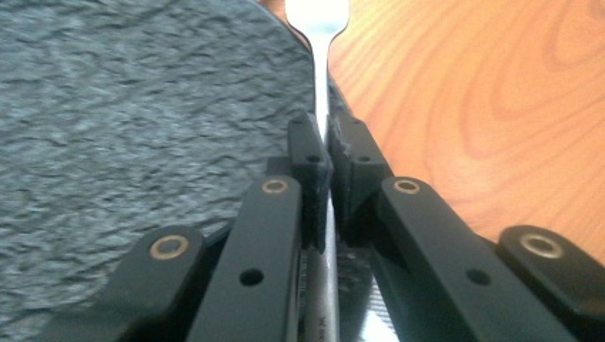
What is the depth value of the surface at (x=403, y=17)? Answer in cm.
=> 15.5 cm
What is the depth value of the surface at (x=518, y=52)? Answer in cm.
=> 16.5 cm
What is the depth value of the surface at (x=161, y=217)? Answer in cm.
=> 11.9 cm
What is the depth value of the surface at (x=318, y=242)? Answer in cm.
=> 9.2 cm
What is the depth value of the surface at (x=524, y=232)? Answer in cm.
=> 6.5 cm
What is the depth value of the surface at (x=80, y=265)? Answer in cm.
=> 11.3 cm
